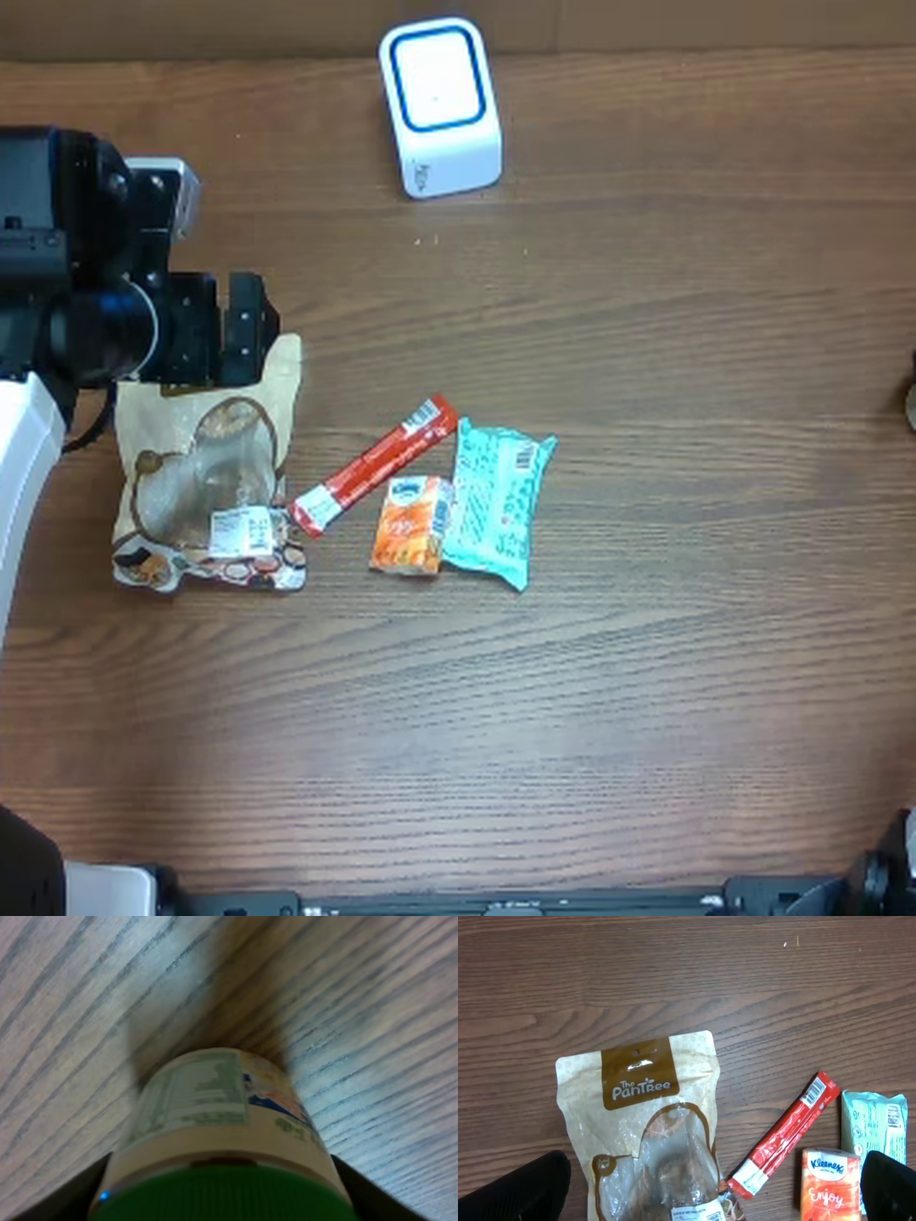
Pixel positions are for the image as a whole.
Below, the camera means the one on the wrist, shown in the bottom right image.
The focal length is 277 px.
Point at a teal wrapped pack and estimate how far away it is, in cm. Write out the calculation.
Pixel: (874, 1124)
Edge pixels: (841, 1129), (907, 1129)
Size in the image = 907 − 841 = 66 px
Actual size ≈ 7.4 cm
Distance from the camera = focal length × actual size / size in the image = 277 × 7.4 / 66 = 31.1 cm
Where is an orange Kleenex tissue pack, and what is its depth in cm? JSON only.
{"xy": [831, 1183], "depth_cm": 26.6}
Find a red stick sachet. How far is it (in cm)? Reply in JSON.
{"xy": [787, 1137], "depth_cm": 29.0}
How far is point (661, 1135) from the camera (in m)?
0.258
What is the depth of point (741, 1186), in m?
0.279
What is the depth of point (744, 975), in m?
0.307
